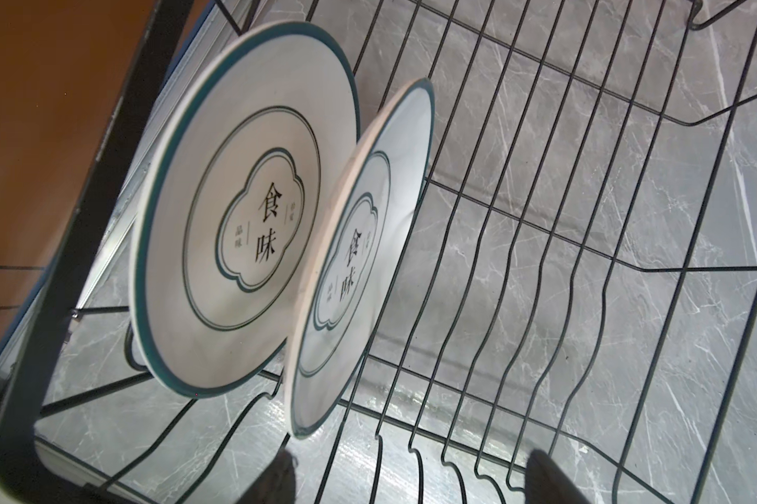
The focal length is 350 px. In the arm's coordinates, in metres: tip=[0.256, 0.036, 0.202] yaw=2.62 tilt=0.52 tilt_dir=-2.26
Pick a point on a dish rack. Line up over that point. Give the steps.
Dish rack: pixel (94, 209)
Spot straight below the gripper: (386, 350)
Offset right in the image: about -0.108 m
Offset up in the image: about 0.073 m
Image right, in the arm's axes = (cos(yaw), sin(yaw)) = (cos(2.62), sin(2.62)) = (-0.867, 0.498)
Image up, in the arm's axes = (-sin(yaw), cos(yaw)) = (-0.498, -0.867)
Move = offset right * image right + offset up * image up = -0.108 * (-0.867, 0.498) + 0.073 * (-0.498, -0.867) = (0.057, -0.117) m
Target = tip + move = (0.256, 0.036) + (0.057, -0.117) = (0.313, -0.081) m
Distance to move = sqrt(0.057^2 + (-0.117)^2) = 0.130 m
Lined up already (within 0.02 m)? 0.130 >= 0.02, so no
